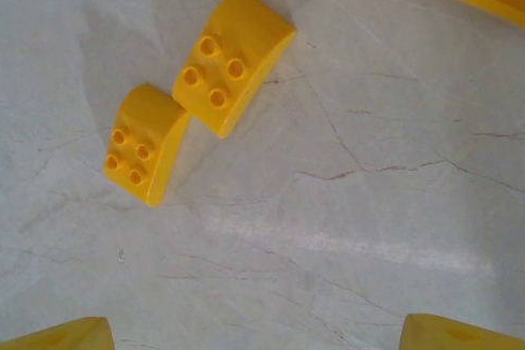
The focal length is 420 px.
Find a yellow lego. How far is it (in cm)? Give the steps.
Position in the image: (245, 38)
Edges: (194, 114), (266, 5)
Size in the image = √((266 - 194)² + (114 - 5)²) = 131 px
Actual size ≈ 5.8 cm
Distance = focal length · actual size / size in the image = 420 · 5.8 / 131 = 18.6 cm
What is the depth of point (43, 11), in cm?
23.9
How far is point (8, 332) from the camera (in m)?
0.369
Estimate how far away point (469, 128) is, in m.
0.172
